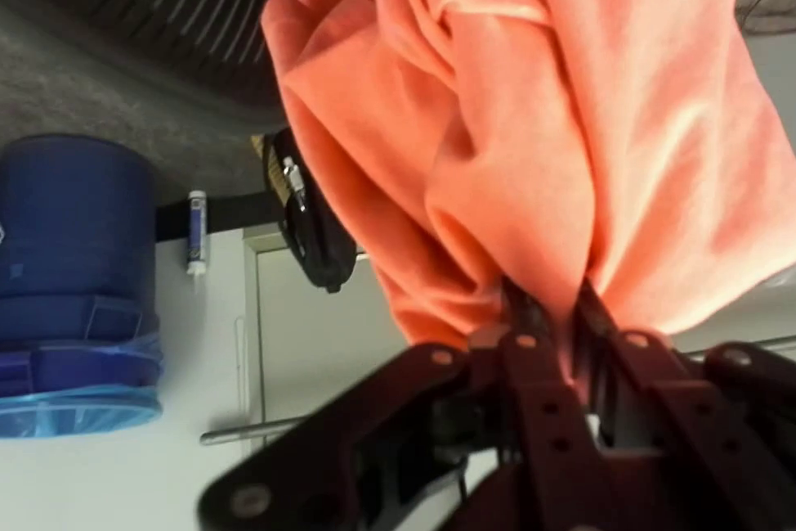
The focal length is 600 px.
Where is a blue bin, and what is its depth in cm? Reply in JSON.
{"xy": [64, 273], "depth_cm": 178.6}
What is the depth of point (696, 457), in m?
0.09
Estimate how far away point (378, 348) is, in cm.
225.4
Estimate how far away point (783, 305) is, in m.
2.07
